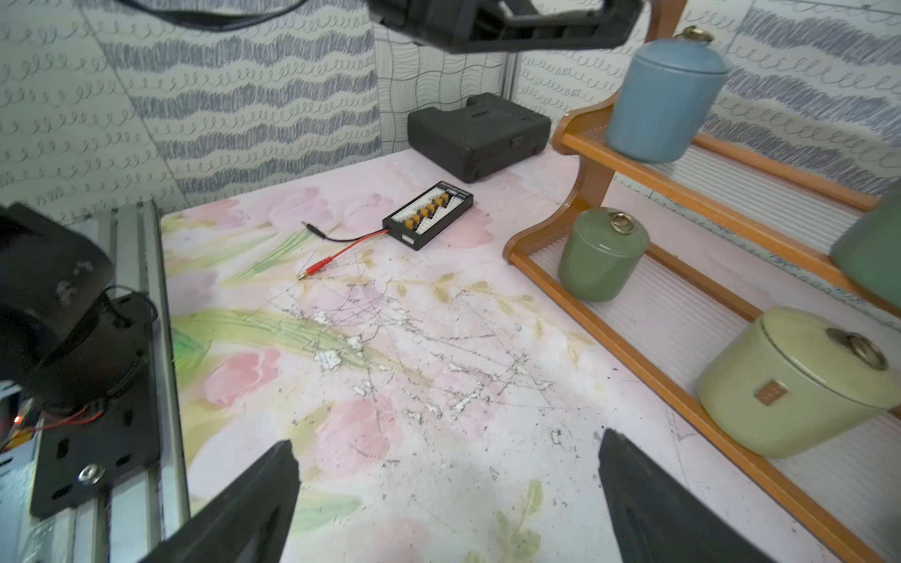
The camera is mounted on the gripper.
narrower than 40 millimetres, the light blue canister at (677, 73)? no
